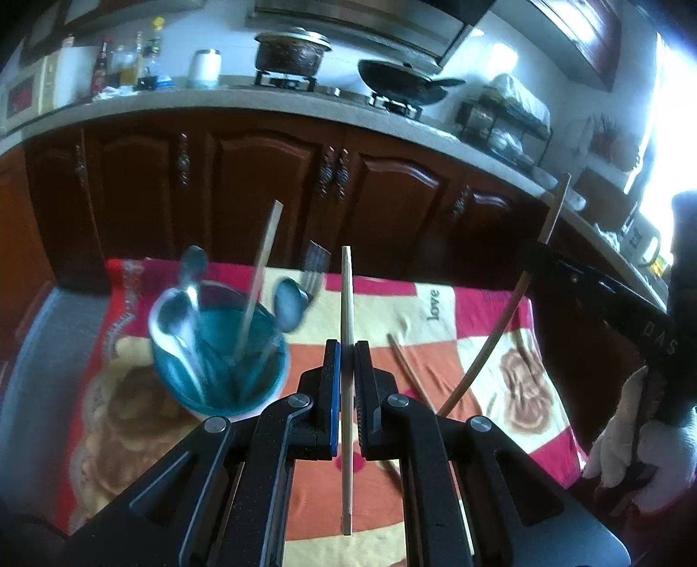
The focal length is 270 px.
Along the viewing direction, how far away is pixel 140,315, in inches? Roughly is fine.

approximately 13 inches

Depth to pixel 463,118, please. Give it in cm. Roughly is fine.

approximately 108 centimeters

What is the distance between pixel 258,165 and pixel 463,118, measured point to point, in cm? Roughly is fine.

approximately 108 centimeters

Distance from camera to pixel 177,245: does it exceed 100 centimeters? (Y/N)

N

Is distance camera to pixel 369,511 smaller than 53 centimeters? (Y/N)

Y

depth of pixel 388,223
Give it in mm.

approximately 825 millimeters

